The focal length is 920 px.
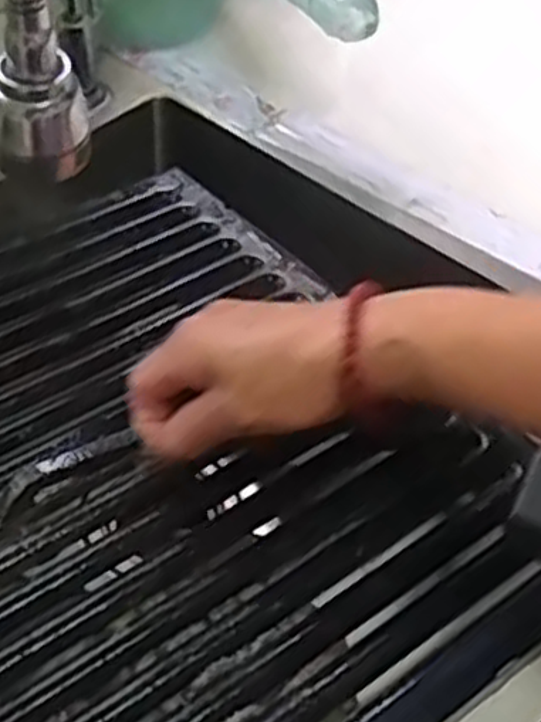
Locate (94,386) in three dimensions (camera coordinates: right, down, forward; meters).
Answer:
(-0.084, 0.012, 0.434)

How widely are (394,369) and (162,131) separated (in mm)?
357

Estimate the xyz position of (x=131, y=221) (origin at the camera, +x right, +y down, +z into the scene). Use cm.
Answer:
(-8.0, -8.0, 52.8)

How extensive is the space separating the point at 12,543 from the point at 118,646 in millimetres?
65

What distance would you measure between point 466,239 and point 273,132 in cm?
15.2

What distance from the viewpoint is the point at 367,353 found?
0.34m

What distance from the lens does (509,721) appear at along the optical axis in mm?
363

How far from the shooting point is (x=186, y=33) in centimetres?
70.5

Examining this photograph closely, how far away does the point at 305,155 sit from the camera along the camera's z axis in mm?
596

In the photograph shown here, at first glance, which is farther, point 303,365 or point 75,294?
point 75,294

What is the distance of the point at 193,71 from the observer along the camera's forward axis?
25.57 inches

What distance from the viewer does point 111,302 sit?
0.48 m

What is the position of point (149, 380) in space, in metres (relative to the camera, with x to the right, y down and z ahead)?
(-0.050, 0.008, 0.376)

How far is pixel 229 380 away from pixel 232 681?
0.12 m

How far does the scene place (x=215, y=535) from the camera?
38.3 centimetres

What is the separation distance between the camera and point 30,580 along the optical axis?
0.36 meters

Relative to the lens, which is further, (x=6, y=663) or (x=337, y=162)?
(x=337, y=162)

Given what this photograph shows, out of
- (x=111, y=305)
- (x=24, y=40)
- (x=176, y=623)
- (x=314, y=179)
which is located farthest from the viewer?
(x=314, y=179)

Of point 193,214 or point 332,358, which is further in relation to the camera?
point 193,214

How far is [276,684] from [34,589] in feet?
0.34

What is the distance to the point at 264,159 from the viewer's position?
60.2 centimetres

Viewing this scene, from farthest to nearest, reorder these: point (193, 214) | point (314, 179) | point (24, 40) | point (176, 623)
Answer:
point (314, 179) → point (193, 214) → point (176, 623) → point (24, 40)
